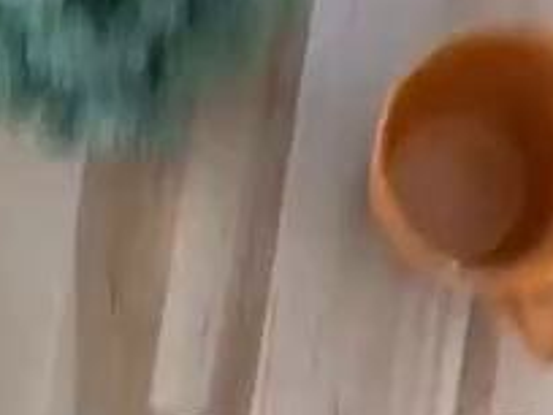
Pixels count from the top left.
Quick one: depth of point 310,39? Roughly 39.3cm.
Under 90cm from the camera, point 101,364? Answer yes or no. yes
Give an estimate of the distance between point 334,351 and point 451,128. Looks like 10.8cm.
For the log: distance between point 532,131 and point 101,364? Roughly 20.4cm.
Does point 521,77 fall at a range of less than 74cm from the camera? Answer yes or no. yes
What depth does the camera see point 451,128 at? The camera is 38.5cm from point 451,128.
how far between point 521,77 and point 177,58 It's about 12.3cm.
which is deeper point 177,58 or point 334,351 Point 334,351, by depth.
